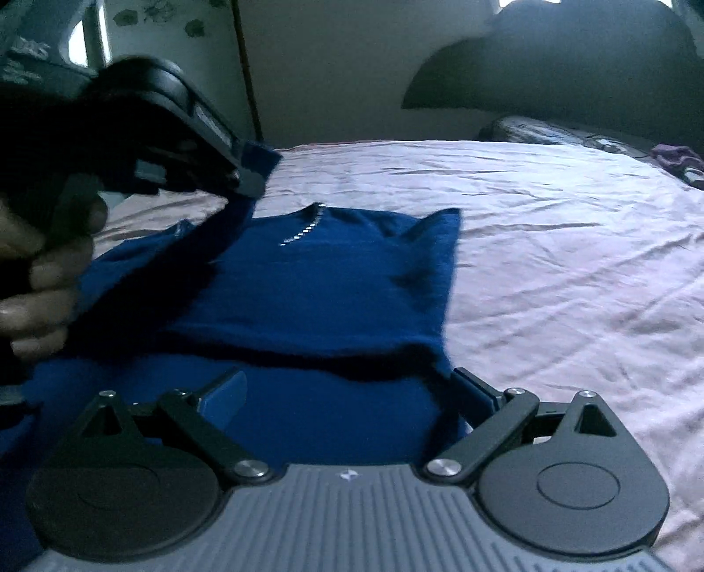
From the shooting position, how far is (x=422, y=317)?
20.1cm

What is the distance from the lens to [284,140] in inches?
60.61

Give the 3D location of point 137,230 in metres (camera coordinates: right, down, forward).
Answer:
(-0.324, -0.098, 0.419)

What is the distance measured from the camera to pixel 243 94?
1369 mm

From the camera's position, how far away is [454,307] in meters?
0.219

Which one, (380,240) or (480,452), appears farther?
(380,240)

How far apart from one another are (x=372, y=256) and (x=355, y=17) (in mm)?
1430

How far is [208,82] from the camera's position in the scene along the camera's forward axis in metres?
1.115

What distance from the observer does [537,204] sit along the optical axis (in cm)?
33.0

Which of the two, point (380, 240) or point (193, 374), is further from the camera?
point (380, 240)

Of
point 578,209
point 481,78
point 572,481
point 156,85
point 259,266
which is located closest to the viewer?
point 572,481

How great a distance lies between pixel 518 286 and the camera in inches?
8.89

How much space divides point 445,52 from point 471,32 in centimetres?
15.4

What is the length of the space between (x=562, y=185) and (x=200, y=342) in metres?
0.480

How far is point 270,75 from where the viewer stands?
1.320 meters

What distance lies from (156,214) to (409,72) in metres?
1.236

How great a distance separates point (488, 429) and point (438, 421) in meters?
0.083

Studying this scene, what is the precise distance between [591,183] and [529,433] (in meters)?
0.484

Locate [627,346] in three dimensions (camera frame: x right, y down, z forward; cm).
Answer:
(18.7, 3.5, 16.0)

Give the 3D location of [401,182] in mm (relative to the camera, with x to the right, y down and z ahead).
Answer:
(70, -151, 422)

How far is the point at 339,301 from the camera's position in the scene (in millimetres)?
225

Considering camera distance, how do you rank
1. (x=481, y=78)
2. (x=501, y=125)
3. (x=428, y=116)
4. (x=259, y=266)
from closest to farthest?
(x=259, y=266) < (x=501, y=125) < (x=481, y=78) < (x=428, y=116)

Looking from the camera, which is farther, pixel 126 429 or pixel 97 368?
pixel 97 368
